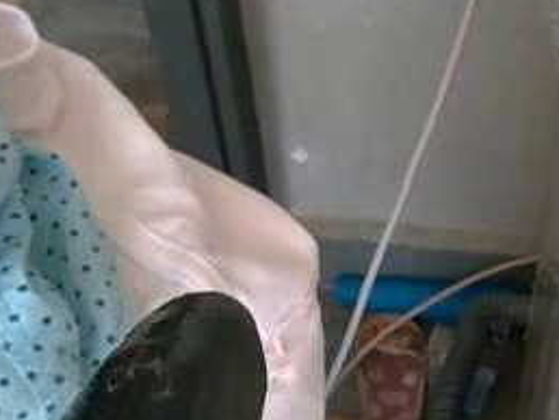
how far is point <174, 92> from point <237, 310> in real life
82.1 centimeters or so.
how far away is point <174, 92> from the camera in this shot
90.7 centimeters, roughly.
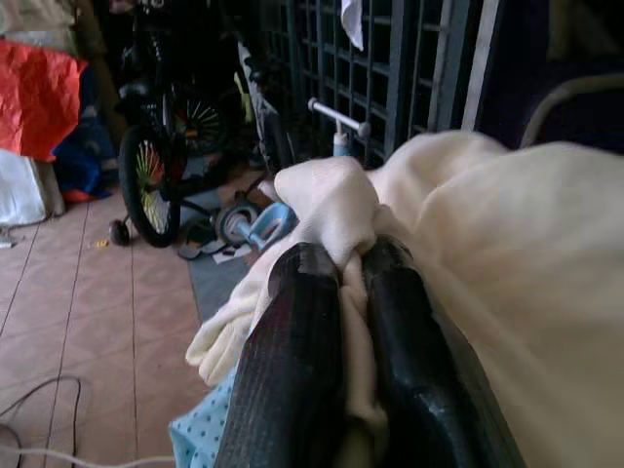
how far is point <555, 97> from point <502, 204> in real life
125.6 centimeters or so.
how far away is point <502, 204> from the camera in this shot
13.1 centimeters, roughly.
